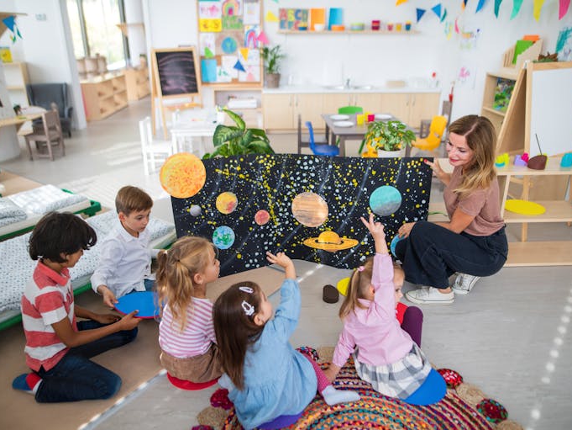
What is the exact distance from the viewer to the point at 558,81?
3.55m

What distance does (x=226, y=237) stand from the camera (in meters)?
3.05

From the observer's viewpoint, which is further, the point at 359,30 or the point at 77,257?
the point at 359,30

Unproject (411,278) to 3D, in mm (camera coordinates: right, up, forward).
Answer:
(844, -428, 2875)

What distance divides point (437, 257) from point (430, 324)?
1.39 ft

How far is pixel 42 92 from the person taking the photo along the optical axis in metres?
7.75

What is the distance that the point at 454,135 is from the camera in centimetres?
258

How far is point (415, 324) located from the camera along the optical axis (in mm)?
2354

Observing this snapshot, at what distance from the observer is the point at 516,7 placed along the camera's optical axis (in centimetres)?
505

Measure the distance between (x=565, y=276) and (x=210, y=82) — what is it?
6.35 m

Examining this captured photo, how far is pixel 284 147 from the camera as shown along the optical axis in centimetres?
668

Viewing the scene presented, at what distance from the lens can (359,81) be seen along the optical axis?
774 centimetres

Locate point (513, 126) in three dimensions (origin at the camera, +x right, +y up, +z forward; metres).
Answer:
(1.95, 0.76, 3.68)

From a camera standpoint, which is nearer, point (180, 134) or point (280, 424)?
point (280, 424)

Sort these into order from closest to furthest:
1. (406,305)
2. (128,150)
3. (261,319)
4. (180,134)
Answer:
(261,319)
(406,305)
(180,134)
(128,150)

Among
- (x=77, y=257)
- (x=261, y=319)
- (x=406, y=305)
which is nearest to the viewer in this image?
(x=261, y=319)

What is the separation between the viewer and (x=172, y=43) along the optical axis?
752 centimetres

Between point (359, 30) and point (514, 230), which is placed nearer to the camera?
point (514, 230)

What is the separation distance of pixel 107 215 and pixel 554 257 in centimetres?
373

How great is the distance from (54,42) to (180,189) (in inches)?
261

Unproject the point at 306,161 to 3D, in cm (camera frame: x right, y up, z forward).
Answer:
(14, 38, 300)

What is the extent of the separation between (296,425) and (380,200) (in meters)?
1.60

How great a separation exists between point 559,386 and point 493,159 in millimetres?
1269
